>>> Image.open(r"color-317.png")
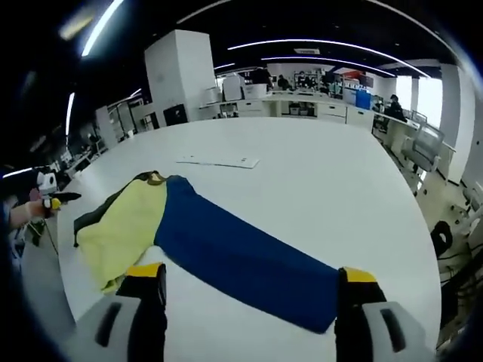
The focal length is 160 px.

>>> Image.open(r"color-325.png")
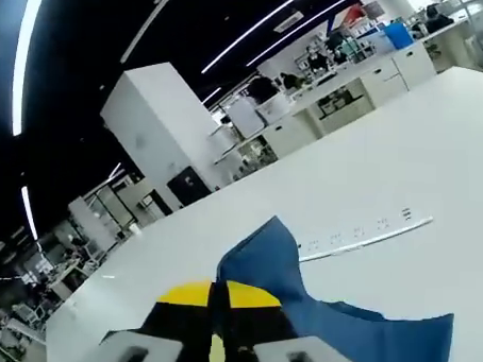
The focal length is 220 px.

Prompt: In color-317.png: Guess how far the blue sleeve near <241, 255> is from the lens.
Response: 20.5 centimetres

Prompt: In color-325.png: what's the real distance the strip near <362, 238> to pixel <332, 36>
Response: 573.0 centimetres

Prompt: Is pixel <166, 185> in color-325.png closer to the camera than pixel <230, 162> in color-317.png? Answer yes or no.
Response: no

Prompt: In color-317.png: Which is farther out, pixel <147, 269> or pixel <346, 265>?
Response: pixel <346, 265>

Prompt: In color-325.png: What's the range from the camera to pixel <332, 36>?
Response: 428.8 centimetres

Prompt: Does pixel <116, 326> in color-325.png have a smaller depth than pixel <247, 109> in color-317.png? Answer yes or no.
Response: yes

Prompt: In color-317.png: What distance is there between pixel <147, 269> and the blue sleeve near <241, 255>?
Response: 14.1 centimetres

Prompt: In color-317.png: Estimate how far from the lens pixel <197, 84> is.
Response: 236.7 centimetres

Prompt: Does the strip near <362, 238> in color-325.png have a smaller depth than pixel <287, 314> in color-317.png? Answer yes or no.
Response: no

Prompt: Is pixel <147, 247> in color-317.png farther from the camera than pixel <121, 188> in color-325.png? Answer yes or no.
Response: no

